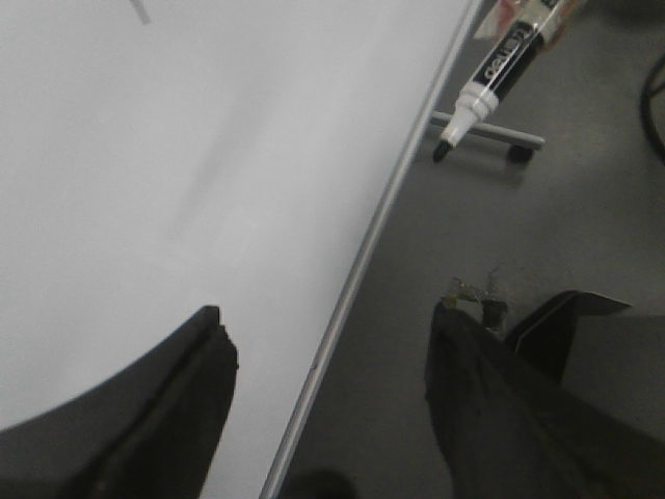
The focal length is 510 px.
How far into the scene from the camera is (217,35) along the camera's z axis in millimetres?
348

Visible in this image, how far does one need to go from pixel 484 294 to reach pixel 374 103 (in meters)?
0.79

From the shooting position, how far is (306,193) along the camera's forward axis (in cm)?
41.6

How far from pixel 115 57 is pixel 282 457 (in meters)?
0.32

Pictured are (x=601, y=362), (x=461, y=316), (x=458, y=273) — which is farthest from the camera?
(x=458, y=273)

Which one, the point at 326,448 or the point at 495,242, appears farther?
the point at 495,242

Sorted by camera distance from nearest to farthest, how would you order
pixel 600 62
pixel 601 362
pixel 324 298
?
pixel 324 298 < pixel 601 362 < pixel 600 62

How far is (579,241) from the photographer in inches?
45.58

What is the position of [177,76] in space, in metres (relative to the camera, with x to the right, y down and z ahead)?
(-0.101, -0.097, 0.331)

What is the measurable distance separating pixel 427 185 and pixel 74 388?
1.06 m

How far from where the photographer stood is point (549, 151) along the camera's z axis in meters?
1.26

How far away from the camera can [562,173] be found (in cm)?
122.9

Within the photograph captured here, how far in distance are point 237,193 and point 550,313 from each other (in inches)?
32.40

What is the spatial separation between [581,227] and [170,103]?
1079 millimetres

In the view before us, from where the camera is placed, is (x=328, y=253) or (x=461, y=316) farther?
(x=328, y=253)

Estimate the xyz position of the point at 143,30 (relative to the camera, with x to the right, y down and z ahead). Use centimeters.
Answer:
(-11.6, -11.9, 31.3)

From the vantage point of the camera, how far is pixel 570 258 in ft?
3.76

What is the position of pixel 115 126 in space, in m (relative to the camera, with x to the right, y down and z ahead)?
(-0.130, -0.060, 0.307)

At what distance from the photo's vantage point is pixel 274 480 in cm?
41.0

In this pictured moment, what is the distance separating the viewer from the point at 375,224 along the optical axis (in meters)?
0.47

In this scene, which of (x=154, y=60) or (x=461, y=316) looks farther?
(x=154, y=60)

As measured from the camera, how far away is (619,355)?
72.5 cm

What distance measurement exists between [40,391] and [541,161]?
119.9 centimetres
